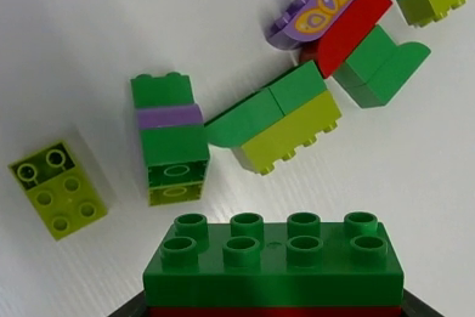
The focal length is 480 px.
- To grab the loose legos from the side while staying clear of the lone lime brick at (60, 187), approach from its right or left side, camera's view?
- Right.
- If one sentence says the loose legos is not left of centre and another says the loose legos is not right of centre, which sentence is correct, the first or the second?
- The first.
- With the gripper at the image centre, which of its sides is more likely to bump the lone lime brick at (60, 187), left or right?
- Left.
